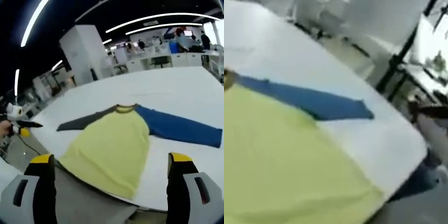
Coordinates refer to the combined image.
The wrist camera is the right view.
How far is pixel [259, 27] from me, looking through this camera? 95 centimetres, roughly.
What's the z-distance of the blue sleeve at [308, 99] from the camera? About 63 centimetres.
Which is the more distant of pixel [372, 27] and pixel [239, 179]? Pixel [372, 27] is farther.
